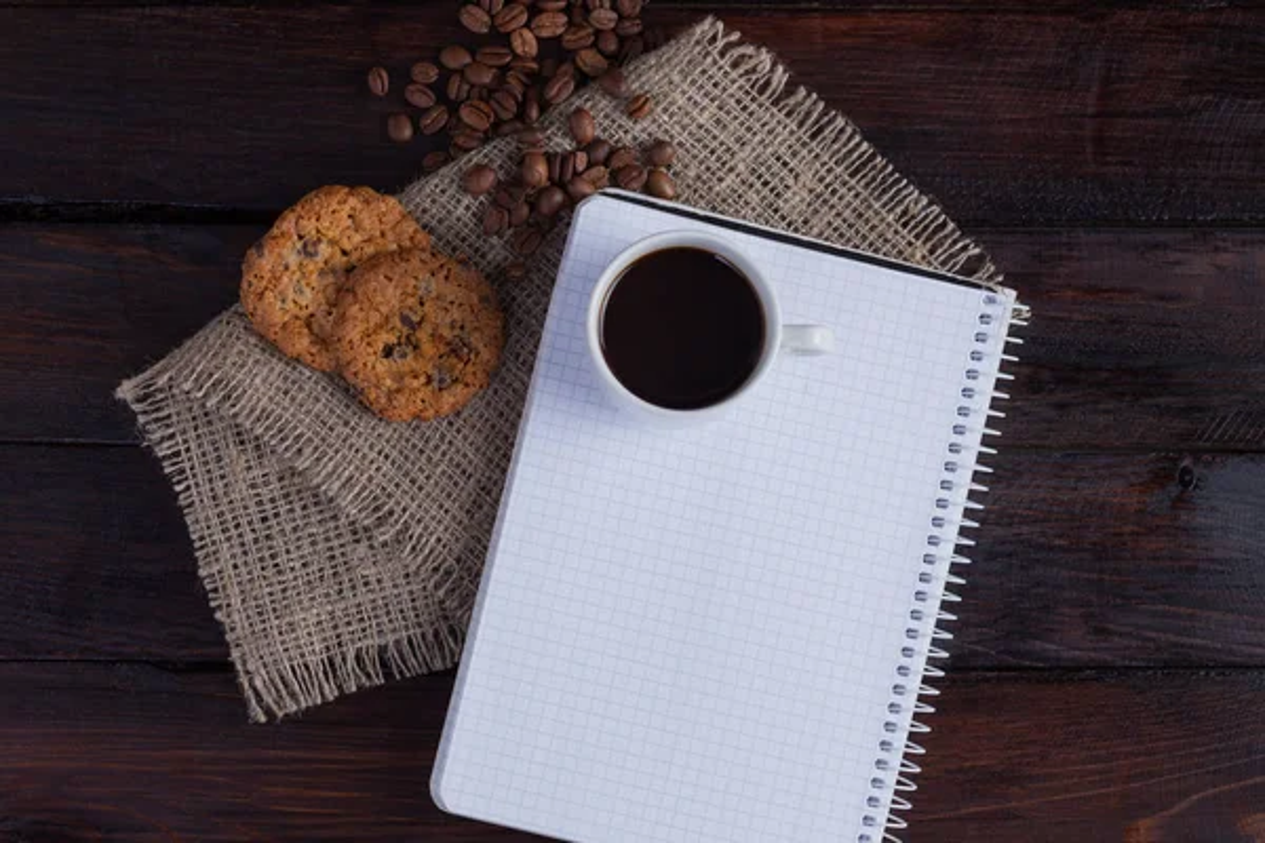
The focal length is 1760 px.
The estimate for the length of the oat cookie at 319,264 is 7 cm.
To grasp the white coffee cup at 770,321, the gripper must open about 6 cm.
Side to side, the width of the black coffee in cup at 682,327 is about 6 cm.
